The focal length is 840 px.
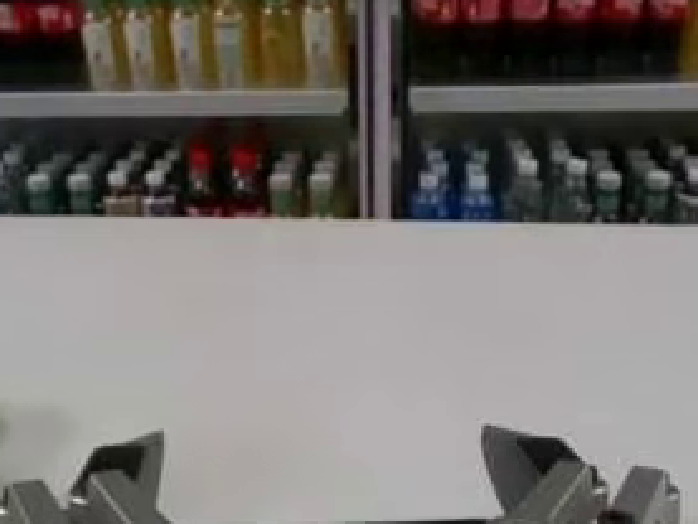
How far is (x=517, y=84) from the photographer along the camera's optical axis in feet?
4.41

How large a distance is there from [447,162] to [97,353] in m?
1.18

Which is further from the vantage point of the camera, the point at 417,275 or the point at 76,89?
the point at 76,89

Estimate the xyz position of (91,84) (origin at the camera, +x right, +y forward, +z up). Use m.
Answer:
(-0.431, 1.421, 0.295)

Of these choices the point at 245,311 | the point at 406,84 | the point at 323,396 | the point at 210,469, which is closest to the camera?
the point at 210,469

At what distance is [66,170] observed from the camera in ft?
5.18

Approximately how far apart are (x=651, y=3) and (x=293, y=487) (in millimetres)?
1208

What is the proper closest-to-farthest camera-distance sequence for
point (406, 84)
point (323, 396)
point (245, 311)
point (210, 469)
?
point (210, 469)
point (323, 396)
point (245, 311)
point (406, 84)

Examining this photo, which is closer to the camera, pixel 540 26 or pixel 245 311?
pixel 245 311

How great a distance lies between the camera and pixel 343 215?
147.7 centimetres

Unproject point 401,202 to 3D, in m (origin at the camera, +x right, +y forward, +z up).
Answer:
(0.086, 1.381, 0.095)

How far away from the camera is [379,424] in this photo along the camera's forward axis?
1.224ft

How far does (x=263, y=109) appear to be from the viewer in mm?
1381

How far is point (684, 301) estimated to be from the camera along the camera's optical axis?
18.73 inches

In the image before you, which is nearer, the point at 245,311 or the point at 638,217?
the point at 245,311

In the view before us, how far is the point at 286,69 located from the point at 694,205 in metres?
0.70

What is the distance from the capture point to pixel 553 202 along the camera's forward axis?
1449mm

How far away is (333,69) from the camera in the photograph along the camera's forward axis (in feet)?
4.51

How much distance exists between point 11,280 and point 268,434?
0.815 ft

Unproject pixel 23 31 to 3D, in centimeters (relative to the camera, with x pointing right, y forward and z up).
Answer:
(-53.2, 139.0, 37.5)

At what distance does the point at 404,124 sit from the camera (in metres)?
1.33

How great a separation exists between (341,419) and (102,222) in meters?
0.31

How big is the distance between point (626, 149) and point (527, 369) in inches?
48.53
